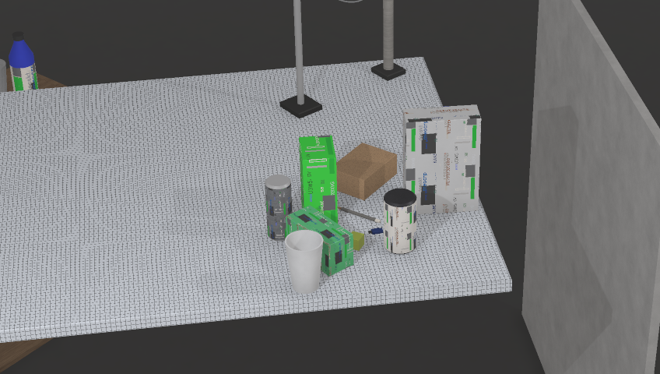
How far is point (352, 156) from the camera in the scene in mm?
3371

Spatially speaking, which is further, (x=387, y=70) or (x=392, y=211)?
(x=387, y=70)

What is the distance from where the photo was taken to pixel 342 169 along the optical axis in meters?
3.33

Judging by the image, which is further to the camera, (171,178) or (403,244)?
(171,178)

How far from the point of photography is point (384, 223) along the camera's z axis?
123.08 inches

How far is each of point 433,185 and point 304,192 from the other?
0.887 ft

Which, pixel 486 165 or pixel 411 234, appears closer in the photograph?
pixel 411 234

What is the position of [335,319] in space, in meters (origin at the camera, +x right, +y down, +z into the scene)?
(0.014, 0.369, 4.353)

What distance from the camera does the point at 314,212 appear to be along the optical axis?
3.15m

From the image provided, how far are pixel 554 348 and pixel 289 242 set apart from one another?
47.91 inches

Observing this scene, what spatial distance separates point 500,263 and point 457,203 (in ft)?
0.67

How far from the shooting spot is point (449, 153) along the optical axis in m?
3.19

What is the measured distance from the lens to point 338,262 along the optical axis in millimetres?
3089

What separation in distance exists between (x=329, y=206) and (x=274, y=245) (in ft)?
0.46

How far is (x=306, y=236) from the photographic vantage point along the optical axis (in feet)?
9.97

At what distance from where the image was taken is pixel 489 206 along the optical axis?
4812mm

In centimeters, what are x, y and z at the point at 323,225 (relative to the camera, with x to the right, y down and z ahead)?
(-1.3, 7.7, 310.8)
